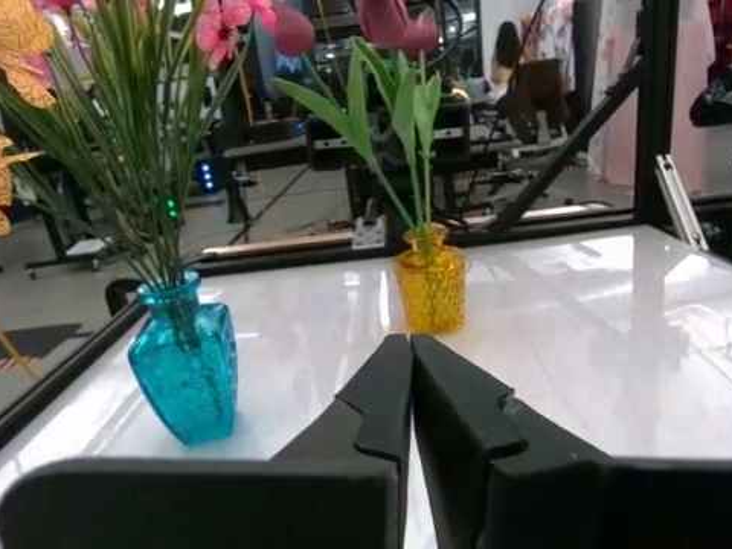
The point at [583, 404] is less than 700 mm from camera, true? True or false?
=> true
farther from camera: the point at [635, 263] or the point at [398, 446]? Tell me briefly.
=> The point at [635, 263], I'd say.
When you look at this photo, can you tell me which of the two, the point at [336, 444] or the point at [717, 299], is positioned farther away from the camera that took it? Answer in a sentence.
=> The point at [717, 299] is deeper.
